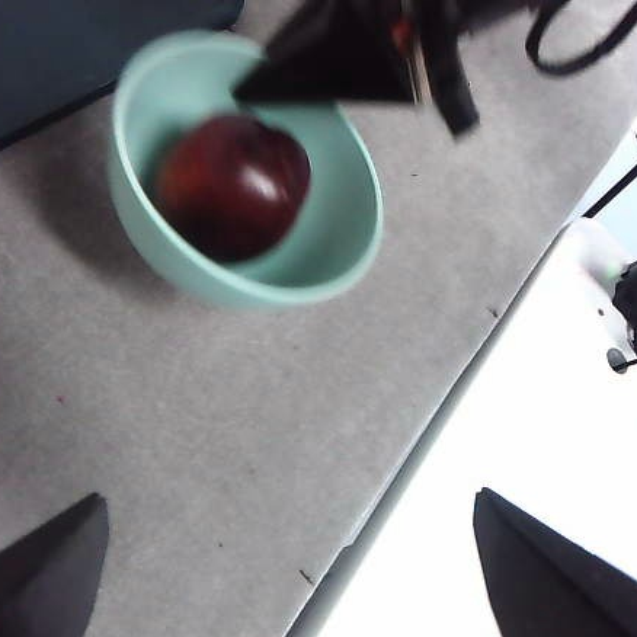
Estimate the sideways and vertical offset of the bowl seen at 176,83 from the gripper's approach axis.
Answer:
5.4 centimeters left; 7.9 centimeters up
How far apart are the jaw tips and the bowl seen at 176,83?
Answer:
24.0 centimeters
